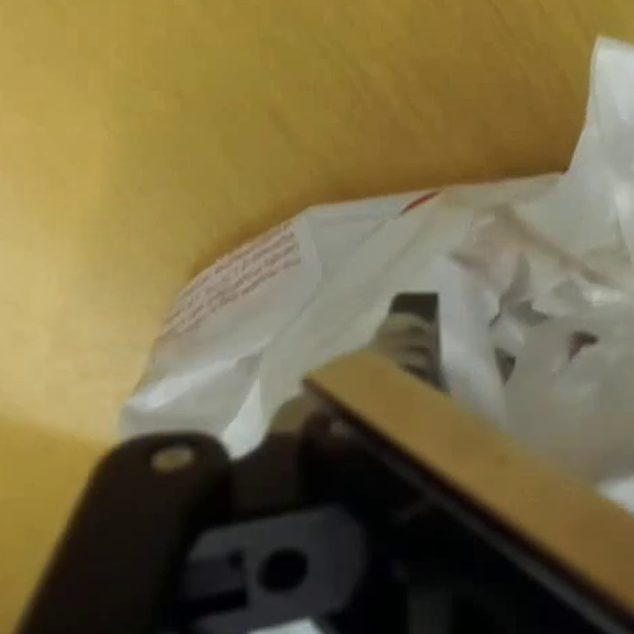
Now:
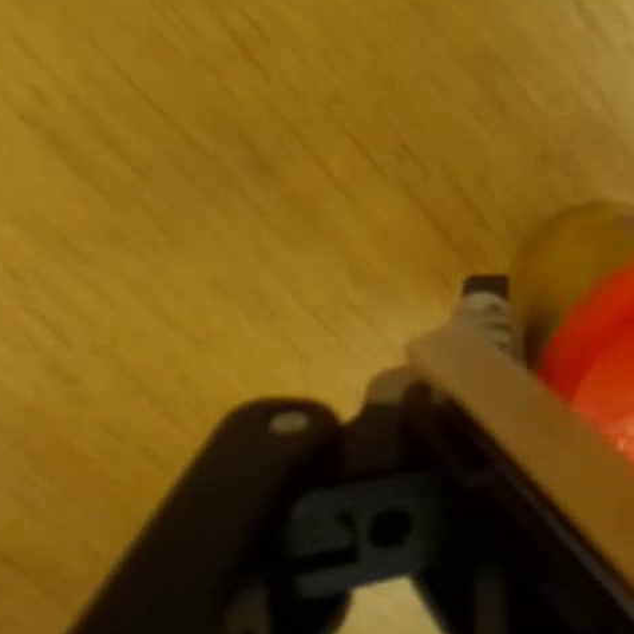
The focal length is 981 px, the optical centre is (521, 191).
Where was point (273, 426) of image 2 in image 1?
on the gripper
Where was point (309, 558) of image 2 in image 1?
on the gripper
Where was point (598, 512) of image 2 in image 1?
on the gripper
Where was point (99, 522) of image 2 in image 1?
out of view
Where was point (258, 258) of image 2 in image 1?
out of view
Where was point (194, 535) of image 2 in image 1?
on the gripper
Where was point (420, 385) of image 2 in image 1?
on the gripper
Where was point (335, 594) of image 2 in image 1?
on the gripper
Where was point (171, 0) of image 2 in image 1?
out of view
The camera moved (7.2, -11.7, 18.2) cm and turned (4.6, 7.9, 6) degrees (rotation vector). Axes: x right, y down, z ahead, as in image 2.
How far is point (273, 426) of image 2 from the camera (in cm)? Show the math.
Match in image 1: it moves with the camera, so can't triangulate
Depth by eye: about 10.8 cm
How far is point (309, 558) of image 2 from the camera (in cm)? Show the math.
Match in image 1: it moves with the camera, so can't triangulate
Depth by eye: about 9.2 cm
